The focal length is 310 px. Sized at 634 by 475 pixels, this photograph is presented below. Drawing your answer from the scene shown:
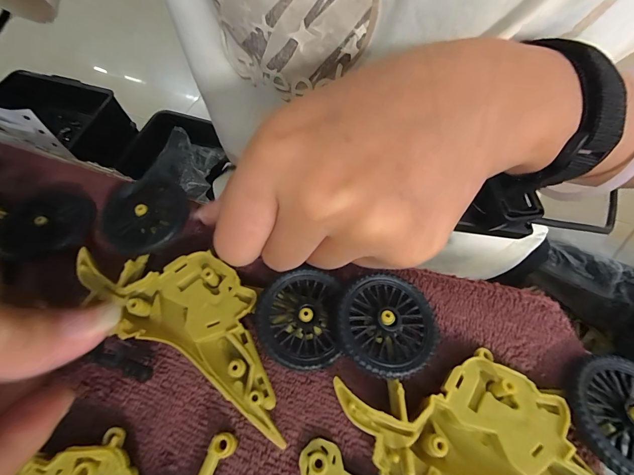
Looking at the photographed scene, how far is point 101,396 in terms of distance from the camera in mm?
117

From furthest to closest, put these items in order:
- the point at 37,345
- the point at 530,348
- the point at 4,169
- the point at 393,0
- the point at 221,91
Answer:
the point at 221,91 → the point at 4,169 → the point at 393,0 → the point at 530,348 → the point at 37,345

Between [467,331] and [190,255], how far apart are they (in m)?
0.116

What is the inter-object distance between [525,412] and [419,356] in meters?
0.037

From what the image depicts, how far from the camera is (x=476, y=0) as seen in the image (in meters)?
0.127

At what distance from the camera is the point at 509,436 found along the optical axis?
0.099m

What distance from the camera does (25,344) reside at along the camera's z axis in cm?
9.0

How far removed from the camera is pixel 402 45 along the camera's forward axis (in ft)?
0.487

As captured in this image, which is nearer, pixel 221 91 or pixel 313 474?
pixel 313 474

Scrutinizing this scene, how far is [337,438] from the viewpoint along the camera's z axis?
109mm

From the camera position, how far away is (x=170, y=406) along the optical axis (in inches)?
4.49

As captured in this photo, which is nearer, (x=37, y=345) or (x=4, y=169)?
(x=37, y=345)

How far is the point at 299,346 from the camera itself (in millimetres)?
115

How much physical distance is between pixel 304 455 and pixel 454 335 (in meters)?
0.070

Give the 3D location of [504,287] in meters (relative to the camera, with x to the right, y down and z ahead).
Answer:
(0.079, 0.021, 0.130)

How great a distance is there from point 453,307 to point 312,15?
0.154 m

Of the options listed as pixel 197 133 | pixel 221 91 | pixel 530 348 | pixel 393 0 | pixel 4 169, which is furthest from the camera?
pixel 197 133

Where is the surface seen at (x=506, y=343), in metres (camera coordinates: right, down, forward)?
(0.072, 0.040, 0.118)

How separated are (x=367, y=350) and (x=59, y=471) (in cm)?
10.8

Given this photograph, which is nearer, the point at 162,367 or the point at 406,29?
the point at 162,367

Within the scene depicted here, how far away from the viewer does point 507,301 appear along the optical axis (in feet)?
0.414

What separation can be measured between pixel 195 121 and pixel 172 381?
3.237ft

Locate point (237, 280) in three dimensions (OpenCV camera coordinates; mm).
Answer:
(-32, 17, 125)
